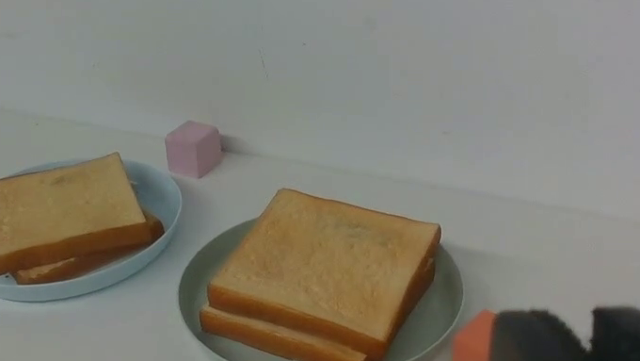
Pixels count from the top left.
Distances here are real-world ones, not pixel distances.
How far does the spot at pixel column 182, row 256 sit from the spot at pixel column 405, row 284? Roughly is fine. Answer: 19 cm
How far does the spot at pixel column 159, row 238 sit from the spot at pixel column 293, row 348? Roughly is fine. Answer: 17 cm
How far does the spot at pixel column 550, row 150 sit from the spot at pixel column 57, row 12? Roughly is fine. Answer: 46 cm
What's the distance from my viewpoint to the spot at pixel column 405, row 284? Roughly is fine. Answer: 53 cm
For this image, determine the depth of the spot at pixel column 550, row 150. Roughly is fine. Answer: 66 cm
Would the spot at pixel column 20, row 287 be more than 120 cm from the camera in this shot? Answer: no
